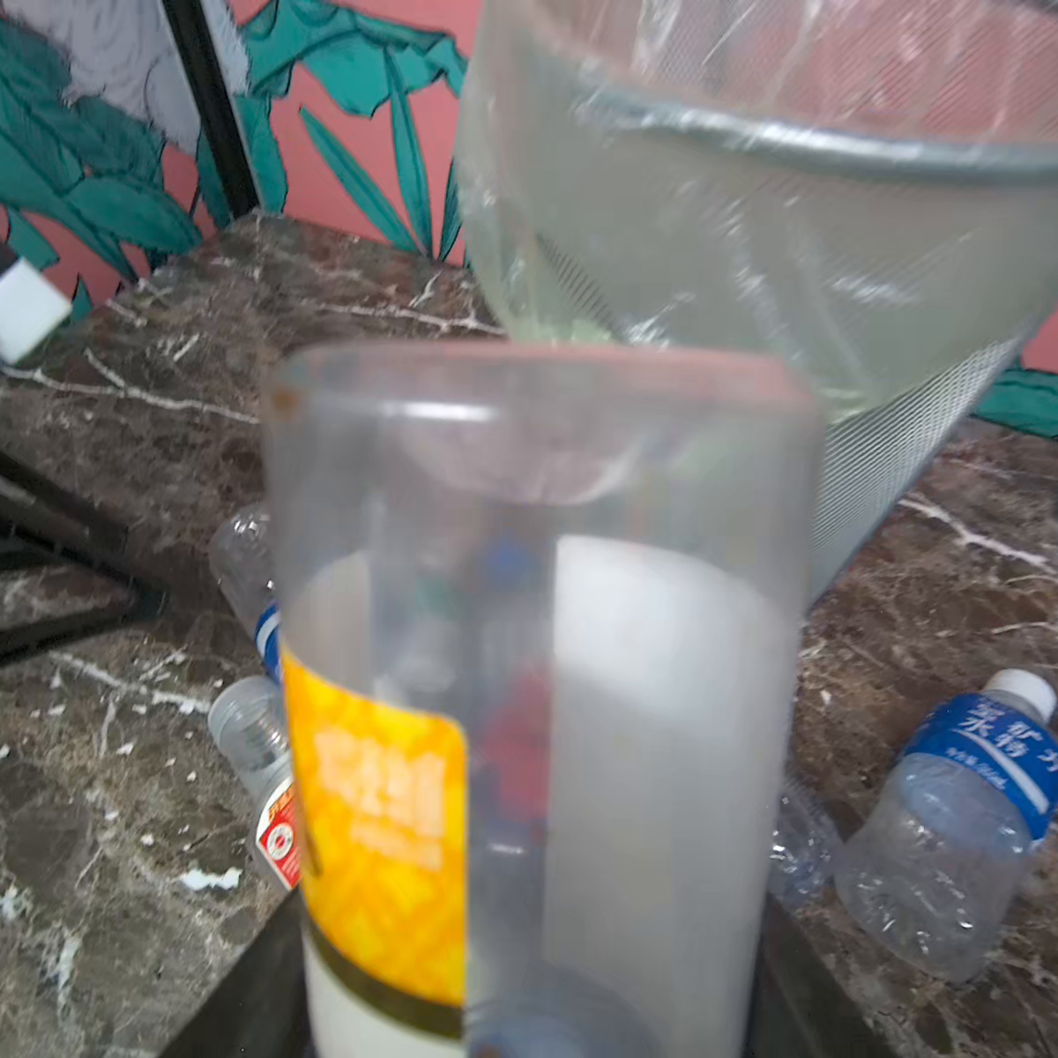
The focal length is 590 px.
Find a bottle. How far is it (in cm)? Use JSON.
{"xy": [931, 868], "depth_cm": 25.9}
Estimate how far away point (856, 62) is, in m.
0.324
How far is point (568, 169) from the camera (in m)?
0.188
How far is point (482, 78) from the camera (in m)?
0.214
